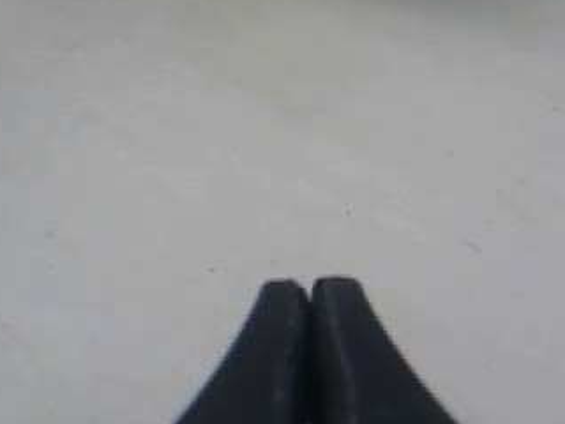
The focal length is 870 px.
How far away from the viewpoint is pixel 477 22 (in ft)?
1.82

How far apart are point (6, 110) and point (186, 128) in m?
0.10

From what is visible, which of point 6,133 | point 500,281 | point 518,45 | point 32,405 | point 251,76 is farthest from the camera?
point 518,45

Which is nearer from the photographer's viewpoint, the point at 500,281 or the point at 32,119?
the point at 500,281

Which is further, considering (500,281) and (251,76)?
(251,76)

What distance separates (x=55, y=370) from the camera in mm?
384

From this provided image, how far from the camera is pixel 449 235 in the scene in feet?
1.46

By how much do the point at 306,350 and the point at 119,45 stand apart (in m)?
0.44

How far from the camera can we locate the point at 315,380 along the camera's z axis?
97 millimetres

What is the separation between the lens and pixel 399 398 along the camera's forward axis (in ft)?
0.29

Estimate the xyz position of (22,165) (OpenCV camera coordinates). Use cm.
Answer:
(-13.3, -2.4, 45.1)

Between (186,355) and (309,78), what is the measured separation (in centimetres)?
19.1

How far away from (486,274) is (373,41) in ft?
0.58

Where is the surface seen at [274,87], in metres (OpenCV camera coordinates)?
(-0.005, -0.072, 0.502)

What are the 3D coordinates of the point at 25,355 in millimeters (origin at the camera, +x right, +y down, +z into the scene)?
(-109, 60, 387)

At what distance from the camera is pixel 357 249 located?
0.43 m

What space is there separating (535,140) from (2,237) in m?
0.29

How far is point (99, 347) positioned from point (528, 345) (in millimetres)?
194

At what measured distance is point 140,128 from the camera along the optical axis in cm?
47.3

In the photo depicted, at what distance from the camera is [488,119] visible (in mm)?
499

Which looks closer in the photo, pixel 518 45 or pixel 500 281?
pixel 500 281

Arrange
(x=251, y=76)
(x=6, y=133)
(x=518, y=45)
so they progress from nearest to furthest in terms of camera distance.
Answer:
1. (x=6, y=133)
2. (x=251, y=76)
3. (x=518, y=45)

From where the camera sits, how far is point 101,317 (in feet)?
1.32
